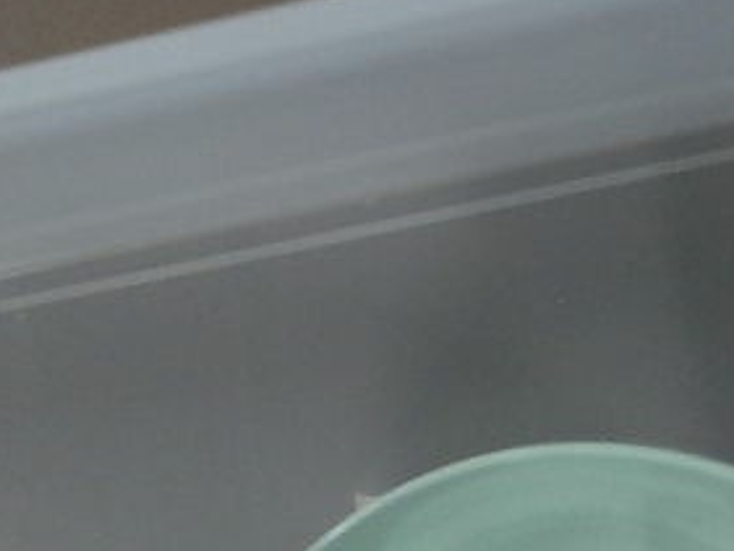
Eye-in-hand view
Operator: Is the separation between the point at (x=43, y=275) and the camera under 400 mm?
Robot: Yes.
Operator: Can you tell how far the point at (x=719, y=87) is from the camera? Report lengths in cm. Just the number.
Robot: 21.8
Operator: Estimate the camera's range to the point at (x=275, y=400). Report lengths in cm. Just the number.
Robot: 22.6
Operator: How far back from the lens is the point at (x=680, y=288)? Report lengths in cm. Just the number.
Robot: 21.9
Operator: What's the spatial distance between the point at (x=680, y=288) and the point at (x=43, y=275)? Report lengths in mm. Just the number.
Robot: 118
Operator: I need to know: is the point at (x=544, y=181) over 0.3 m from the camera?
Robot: No.
